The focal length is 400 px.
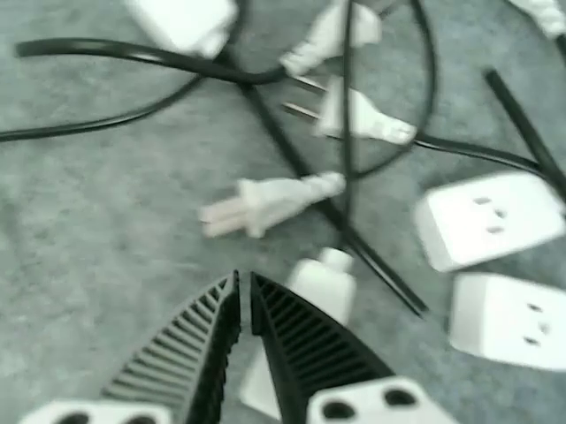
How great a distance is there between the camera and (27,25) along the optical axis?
0.518 ft

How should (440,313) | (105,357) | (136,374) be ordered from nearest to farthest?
(136,374)
(105,357)
(440,313)

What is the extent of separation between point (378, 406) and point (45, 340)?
0.406 feet

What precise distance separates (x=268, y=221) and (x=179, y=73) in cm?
7.1

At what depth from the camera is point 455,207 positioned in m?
0.151

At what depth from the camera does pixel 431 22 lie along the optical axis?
184mm

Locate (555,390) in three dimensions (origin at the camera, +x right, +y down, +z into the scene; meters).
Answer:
(0.115, 0.075, 0.167)

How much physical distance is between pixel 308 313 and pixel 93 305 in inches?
3.40

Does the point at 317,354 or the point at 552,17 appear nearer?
the point at 317,354

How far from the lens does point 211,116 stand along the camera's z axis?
0.163m

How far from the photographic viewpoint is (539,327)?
5.71 inches

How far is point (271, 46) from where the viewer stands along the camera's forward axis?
171 millimetres

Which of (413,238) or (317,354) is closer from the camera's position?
(317,354)

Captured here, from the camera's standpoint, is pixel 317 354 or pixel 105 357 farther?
pixel 105 357

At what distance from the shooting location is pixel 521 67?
0.615 feet

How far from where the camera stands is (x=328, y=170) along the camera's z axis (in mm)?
166

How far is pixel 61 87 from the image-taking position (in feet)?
0.512

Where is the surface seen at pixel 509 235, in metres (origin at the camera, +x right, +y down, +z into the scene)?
(0.087, 0.008, 0.152)

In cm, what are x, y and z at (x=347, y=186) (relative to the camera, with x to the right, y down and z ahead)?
(2.7, -1.1, 16.6)

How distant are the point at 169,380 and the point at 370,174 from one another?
11.7 centimetres

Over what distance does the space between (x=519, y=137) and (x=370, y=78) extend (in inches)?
2.89

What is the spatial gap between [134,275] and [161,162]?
0.146 feet

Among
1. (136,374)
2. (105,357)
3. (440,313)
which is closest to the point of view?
(136,374)
